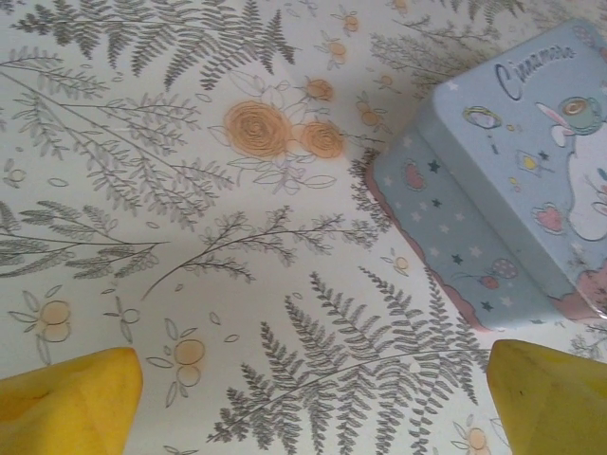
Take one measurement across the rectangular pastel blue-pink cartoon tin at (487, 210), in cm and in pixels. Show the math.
Real size ≈ 14.3 cm
Opposite edges: (487, 62), (487, 329)
Size in the image = 329 - 62 = 267 px
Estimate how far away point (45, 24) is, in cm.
20.1
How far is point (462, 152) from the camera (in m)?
0.162
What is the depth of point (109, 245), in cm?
17.1
